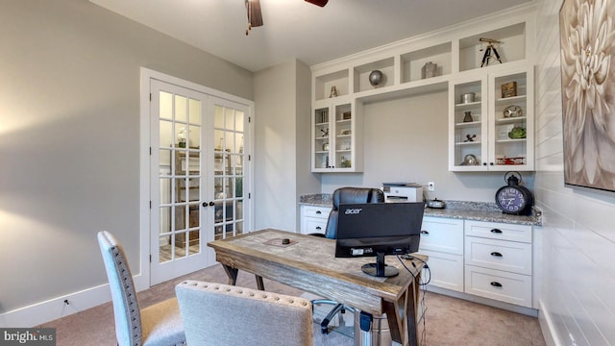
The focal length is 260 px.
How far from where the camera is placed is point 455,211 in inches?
110

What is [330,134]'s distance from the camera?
3.80 meters

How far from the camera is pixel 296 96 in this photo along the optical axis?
145 inches

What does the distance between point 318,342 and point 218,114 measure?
2983 mm

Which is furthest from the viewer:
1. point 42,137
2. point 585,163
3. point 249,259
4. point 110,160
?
point 110,160

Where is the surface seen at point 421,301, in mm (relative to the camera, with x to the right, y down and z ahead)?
(1114, 1255, 2539)

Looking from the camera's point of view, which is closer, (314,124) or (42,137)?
(42,137)

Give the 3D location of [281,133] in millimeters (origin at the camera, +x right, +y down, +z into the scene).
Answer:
(-390, -589, 3830)

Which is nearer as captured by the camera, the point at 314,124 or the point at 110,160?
the point at 110,160

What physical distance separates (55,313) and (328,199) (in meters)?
3.20

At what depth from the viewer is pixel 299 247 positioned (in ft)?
6.31

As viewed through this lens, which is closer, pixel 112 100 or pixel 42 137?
pixel 42 137

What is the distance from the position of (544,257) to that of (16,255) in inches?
165

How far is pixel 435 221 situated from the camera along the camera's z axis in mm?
2727

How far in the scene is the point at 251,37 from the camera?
10.1 feet

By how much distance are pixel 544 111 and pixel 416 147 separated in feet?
4.51

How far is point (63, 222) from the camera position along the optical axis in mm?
2301

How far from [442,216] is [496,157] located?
33.4 inches

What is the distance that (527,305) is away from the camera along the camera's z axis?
228 cm

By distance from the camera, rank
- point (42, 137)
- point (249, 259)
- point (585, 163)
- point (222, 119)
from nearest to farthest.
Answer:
1. point (585, 163)
2. point (249, 259)
3. point (42, 137)
4. point (222, 119)

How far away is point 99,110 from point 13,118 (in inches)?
22.8

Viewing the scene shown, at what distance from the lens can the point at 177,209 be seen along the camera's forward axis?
3.15m

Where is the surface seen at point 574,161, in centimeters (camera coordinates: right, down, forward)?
(130, -5, 126)
